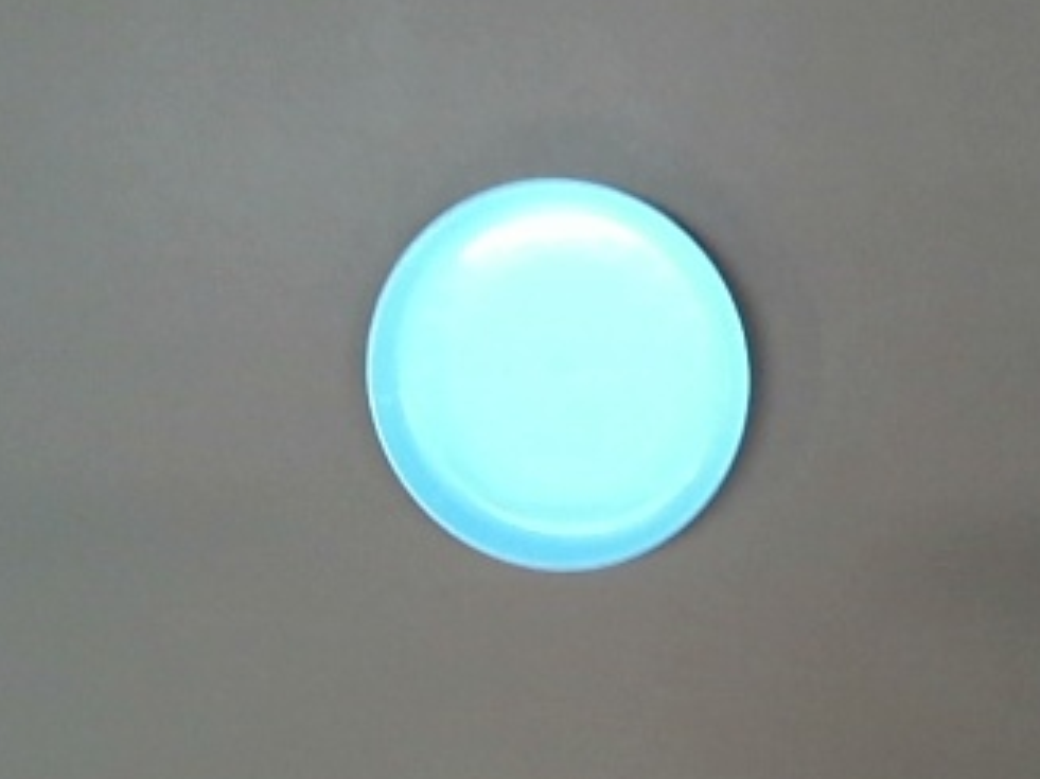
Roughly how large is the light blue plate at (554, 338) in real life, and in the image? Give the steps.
Real size ~ 18.6 cm
Edges: (384, 287), (731, 461)
Apparent size = sqrt((731 - 384)**2 + (461 - 287)**2) = 388 px
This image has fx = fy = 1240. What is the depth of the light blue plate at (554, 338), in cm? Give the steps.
Depth = focal length * real size / apparent size = 1240 * 18.6 / 388 = 59.4 cm
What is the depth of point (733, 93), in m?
0.575
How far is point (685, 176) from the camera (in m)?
0.583
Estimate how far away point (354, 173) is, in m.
0.602
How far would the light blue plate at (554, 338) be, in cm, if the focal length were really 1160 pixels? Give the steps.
Depth = focal length * real size / apparent size = 1160 * 18.6 / 388 = 55.6 cm
